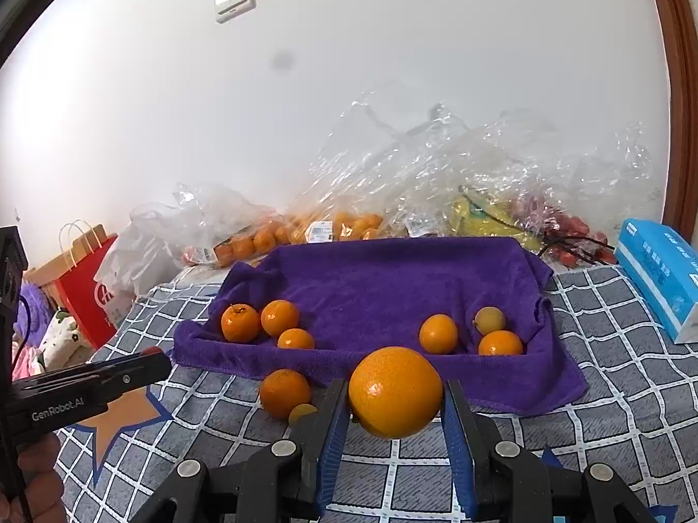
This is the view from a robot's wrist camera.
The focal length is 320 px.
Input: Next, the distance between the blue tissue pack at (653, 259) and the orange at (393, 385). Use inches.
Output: 12.5 in
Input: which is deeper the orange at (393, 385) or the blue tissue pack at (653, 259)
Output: the blue tissue pack
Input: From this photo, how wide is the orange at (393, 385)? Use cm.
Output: 3.1 cm
